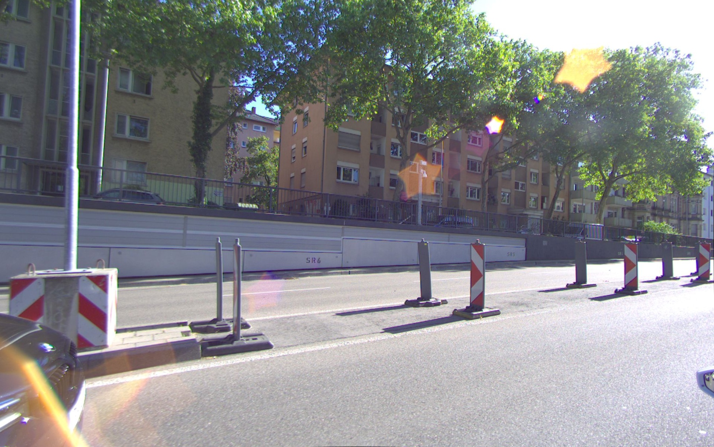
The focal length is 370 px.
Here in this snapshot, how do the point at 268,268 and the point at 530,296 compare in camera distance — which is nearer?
the point at 530,296

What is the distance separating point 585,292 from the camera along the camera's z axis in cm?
850

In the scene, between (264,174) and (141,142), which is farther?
(264,174)

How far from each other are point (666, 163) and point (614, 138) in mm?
12710

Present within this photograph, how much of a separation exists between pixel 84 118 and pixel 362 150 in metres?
19.2

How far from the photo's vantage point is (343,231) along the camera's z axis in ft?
50.0

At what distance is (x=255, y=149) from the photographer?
195 feet

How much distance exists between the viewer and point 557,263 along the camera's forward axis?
1886 centimetres

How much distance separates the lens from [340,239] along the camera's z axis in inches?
598

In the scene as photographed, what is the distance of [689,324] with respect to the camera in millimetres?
5886

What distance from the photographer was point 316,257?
14.6 metres

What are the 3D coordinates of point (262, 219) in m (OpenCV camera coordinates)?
(-3.59, -0.23, 13.54)

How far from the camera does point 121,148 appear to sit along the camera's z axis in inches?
901

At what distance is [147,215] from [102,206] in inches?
47.6

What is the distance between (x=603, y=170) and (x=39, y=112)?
50.2 metres

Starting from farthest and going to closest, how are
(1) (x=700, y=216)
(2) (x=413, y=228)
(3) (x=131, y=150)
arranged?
(1) (x=700, y=216)
(3) (x=131, y=150)
(2) (x=413, y=228)

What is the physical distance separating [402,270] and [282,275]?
4828 millimetres

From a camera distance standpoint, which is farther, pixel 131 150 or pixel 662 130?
pixel 662 130

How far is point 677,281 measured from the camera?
1079 cm

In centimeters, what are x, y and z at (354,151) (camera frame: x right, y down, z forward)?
(-40, -609, 3119)

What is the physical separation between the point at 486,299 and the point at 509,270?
313 inches

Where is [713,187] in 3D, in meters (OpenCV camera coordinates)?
(69.22, -7.35, 71.56)

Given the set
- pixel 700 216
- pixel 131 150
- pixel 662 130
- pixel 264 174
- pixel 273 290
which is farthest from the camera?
pixel 700 216
